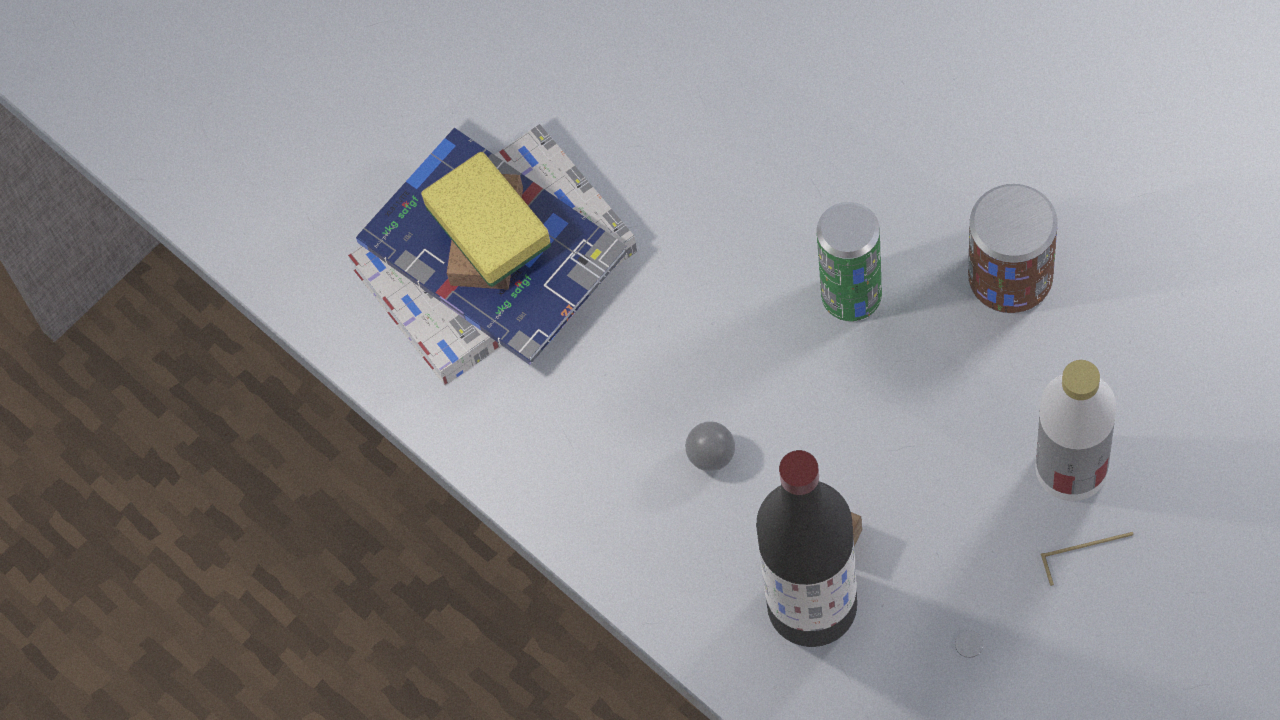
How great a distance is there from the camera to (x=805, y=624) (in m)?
2.65

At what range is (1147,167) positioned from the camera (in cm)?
285.5

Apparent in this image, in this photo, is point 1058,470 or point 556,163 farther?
point 556,163

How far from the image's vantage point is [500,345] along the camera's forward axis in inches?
111.49

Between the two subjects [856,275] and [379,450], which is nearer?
[856,275]

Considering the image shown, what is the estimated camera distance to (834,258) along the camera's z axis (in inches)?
106.49

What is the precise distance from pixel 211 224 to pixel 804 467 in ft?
2.37

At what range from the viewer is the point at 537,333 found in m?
2.79

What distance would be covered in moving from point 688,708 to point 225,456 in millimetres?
630

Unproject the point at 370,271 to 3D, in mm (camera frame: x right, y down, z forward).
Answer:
(-237, -78, 2841)

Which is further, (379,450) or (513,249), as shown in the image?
(379,450)

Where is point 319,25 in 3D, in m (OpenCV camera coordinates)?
(-0.296, -0.309, 2.985)

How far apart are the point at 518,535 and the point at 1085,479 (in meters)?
0.48

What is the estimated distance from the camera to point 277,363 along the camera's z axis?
12.533ft

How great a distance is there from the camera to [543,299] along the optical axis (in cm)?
280.3

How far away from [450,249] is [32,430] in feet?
3.82

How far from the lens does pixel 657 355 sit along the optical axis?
110.98 inches
